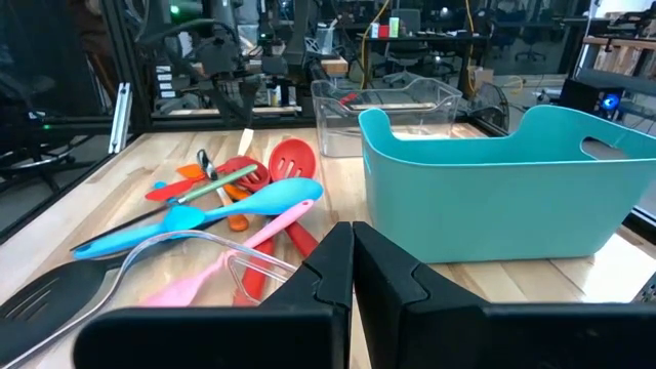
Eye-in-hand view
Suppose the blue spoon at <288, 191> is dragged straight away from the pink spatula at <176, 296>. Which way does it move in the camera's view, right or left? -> right
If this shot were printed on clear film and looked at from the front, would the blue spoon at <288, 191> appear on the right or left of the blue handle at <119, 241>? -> right
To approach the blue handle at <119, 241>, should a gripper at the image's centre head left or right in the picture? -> left
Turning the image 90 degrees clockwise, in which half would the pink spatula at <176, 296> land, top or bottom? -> top
